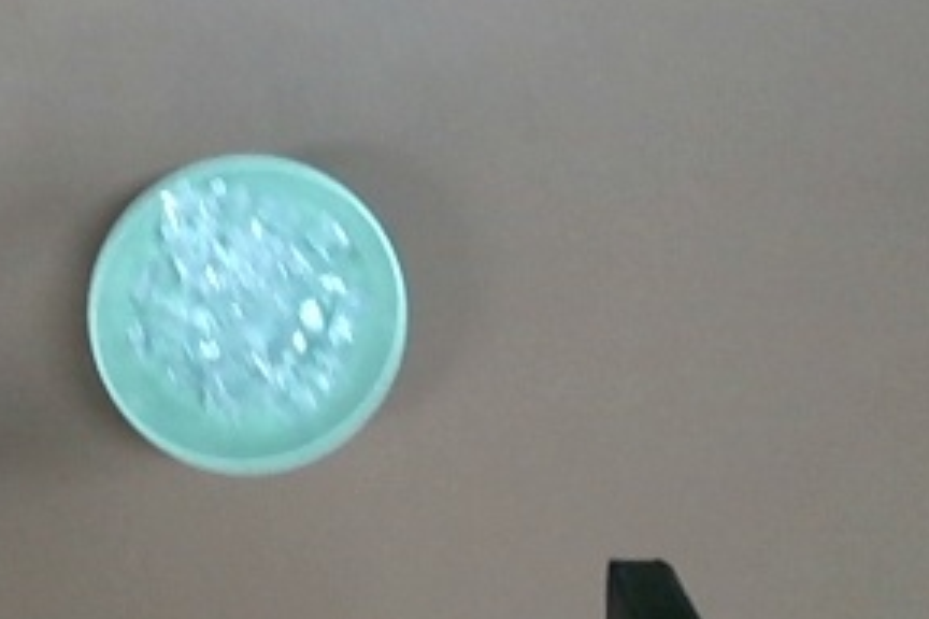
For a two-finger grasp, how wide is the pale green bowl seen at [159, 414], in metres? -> About 0.138 metres.
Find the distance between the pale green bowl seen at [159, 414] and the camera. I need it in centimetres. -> About 55.0 centimetres.
